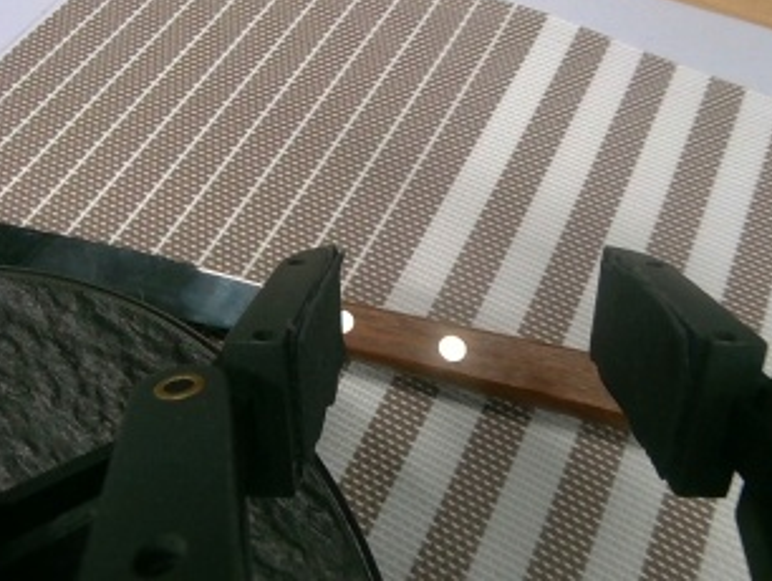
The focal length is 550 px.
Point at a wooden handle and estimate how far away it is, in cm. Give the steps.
Location: (536, 372)
Endpoints: (479, 390), (493, 333)
Size in the image = √((493 − 479)² + (390 − 333)²) = 59 px
Real size ≈ 1.4 cm
Distance = focal length × real size ÷ size in the image = 550 × 1.4 ÷ 59 = 13.1 cm
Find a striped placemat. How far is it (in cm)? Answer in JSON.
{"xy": [230, 119], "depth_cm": 16.7}
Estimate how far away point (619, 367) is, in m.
0.09
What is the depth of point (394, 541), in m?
0.12
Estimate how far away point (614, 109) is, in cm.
17.0
